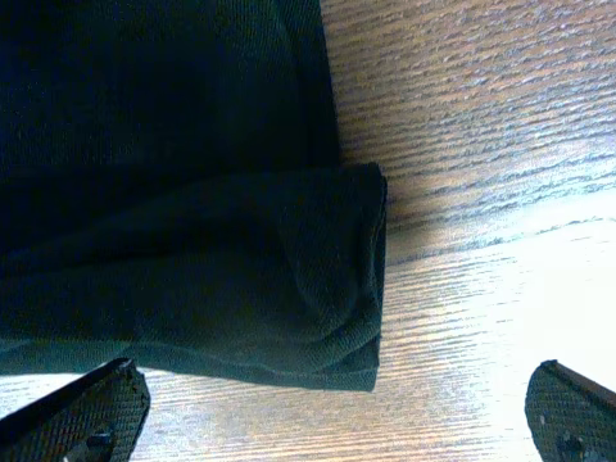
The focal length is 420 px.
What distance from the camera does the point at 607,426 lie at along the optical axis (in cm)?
6.6

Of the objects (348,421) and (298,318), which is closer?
(298,318)

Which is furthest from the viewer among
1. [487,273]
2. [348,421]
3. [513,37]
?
[348,421]

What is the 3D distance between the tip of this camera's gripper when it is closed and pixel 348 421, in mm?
69

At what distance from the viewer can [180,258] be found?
132mm

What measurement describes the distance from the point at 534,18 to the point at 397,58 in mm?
37

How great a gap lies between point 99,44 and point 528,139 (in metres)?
0.127

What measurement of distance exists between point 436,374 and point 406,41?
0.107 meters

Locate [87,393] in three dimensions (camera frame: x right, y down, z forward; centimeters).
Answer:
(-4.0, 3.0, 7.8)

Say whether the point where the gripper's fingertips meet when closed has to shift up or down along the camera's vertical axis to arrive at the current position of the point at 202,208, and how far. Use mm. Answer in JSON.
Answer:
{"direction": "up", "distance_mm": 41}

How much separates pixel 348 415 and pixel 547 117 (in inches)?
4.70

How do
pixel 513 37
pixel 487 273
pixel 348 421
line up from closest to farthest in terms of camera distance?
1. pixel 513 37
2. pixel 487 273
3. pixel 348 421

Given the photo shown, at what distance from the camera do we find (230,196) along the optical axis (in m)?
0.128

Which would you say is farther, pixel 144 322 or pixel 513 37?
pixel 144 322

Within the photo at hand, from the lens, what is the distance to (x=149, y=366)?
153 mm

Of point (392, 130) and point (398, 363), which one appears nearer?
point (392, 130)

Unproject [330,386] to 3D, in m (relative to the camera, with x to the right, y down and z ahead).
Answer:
(0.008, 0.054, 0.144)

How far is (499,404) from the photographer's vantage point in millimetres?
140

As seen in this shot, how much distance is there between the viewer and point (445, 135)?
117 millimetres

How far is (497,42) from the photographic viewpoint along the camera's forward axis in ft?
0.354

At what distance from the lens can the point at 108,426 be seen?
3.34 inches

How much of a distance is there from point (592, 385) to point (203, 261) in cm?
10.4

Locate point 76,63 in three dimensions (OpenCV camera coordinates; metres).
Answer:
(-0.069, -0.050, 0.127)

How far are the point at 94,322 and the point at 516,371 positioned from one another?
0.458 ft

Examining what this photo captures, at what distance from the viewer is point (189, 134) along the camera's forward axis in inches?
5.03

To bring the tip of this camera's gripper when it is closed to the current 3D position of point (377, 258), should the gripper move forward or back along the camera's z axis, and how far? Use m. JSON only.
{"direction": "forward", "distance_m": 0.029}

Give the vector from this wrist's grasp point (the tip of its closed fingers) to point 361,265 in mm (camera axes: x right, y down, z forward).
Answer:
(10, -25, 27)
